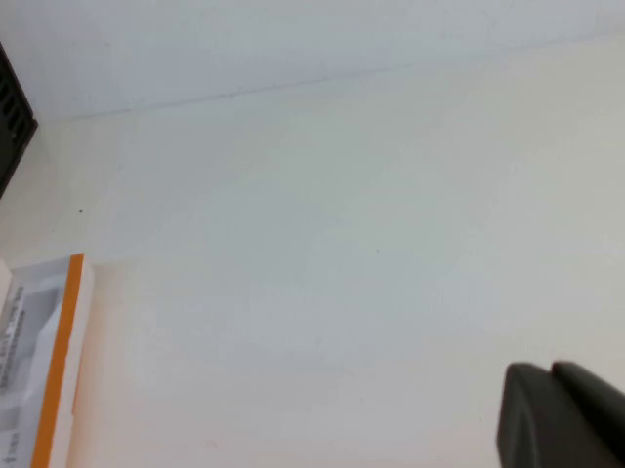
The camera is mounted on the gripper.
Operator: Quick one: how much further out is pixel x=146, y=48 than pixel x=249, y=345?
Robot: 21.4 cm
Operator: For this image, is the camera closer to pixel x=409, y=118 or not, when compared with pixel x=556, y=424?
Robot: no
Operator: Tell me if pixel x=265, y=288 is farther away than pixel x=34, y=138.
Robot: no
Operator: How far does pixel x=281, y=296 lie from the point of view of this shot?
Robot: 35.8 cm
